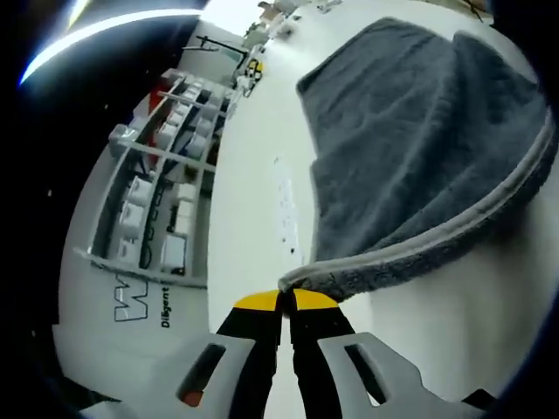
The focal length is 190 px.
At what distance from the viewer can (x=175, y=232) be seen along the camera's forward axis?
1.98 metres

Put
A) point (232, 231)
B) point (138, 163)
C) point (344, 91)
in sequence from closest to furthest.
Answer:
point (344, 91), point (232, 231), point (138, 163)

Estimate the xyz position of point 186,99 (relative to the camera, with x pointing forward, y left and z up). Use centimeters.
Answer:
(269.0, 179.6, 202.0)

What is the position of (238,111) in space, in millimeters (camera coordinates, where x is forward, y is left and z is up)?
(993, 264, 586)

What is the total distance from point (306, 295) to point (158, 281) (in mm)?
2468

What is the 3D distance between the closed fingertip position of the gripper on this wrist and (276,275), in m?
0.23

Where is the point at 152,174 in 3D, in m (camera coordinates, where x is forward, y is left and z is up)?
(2.038, 1.770, 0.460)

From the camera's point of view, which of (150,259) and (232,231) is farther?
(150,259)

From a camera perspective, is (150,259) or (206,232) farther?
(206,232)

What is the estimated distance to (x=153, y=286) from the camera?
5.652 feet

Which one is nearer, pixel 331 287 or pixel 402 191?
pixel 331 287

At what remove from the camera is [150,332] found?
1.38m

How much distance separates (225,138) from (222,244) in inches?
28.75

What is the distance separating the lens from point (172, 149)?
2.83m

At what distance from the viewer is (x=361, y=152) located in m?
0.22

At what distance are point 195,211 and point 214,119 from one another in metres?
1.98

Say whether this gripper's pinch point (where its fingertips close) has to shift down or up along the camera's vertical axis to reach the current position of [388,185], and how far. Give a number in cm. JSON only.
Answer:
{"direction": "up", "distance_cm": 7.5}

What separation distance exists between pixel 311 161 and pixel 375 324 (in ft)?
0.93

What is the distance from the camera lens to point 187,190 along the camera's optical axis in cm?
230.4

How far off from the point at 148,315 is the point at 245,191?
220.2 cm

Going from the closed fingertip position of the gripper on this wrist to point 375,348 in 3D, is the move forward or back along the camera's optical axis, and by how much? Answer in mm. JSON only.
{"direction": "back", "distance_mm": 78}

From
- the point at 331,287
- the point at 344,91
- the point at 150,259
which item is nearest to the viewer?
the point at 331,287

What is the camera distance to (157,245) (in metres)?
2.01

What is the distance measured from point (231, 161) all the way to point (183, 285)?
1983 mm

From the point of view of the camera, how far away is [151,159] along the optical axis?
2442mm

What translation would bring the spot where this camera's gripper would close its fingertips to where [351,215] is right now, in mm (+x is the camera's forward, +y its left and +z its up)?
(86, -85, 42)

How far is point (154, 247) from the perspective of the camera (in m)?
1.96
